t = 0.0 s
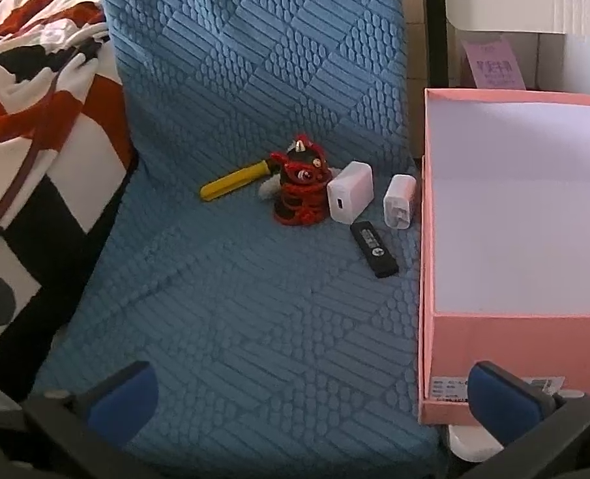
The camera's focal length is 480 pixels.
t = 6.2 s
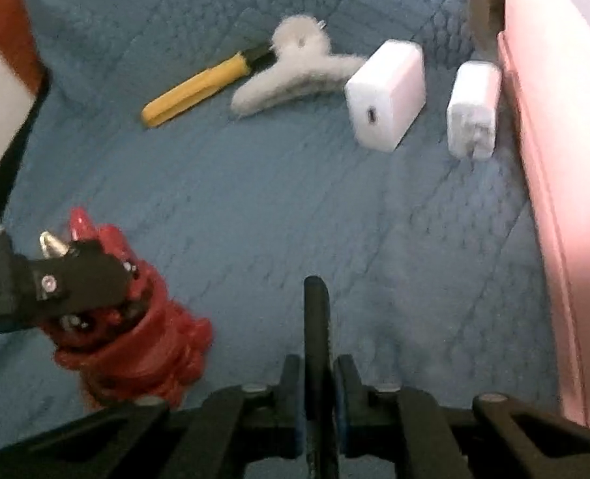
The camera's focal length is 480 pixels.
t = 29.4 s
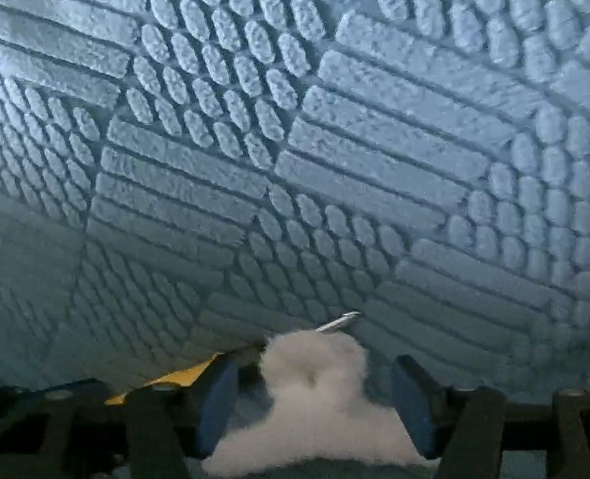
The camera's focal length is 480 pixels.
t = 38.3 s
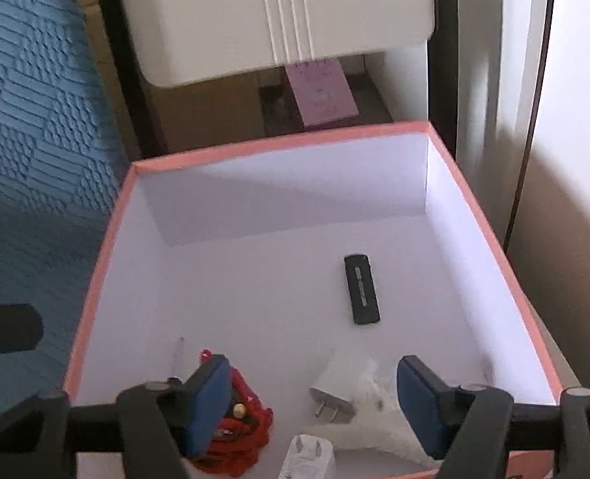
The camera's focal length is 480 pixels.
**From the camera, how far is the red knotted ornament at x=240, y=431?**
about 307 mm

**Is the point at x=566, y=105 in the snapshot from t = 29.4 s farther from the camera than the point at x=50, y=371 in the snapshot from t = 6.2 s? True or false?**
false

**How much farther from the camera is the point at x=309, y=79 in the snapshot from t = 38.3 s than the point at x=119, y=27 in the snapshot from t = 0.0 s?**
790 mm

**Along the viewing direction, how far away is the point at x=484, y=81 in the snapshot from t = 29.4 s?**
about 125 mm

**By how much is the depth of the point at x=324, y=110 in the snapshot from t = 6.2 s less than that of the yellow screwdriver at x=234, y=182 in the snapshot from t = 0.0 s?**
279 mm

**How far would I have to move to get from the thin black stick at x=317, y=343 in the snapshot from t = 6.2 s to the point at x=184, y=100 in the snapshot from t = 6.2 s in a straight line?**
about 294 mm

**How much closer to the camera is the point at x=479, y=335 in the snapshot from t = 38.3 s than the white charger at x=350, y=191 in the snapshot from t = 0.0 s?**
129 mm

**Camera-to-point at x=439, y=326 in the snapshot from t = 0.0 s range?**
about 259 mm

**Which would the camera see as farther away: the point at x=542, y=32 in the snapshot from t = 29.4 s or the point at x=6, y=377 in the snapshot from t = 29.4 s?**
the point at x=6, y=377 in the snapshot from t = 29.4 s

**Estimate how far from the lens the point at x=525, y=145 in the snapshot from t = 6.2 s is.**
about 255 mm

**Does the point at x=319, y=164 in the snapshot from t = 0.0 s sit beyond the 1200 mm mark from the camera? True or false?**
false

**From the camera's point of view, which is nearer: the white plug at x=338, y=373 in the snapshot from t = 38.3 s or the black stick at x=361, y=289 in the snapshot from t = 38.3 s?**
the white plug

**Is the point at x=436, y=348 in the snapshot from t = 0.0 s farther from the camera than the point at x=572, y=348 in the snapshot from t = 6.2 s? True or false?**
true

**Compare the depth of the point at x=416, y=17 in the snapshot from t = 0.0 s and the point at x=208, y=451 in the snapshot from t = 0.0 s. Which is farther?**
the point at x=416, y=17 in the snapshot from t = 0.0 s

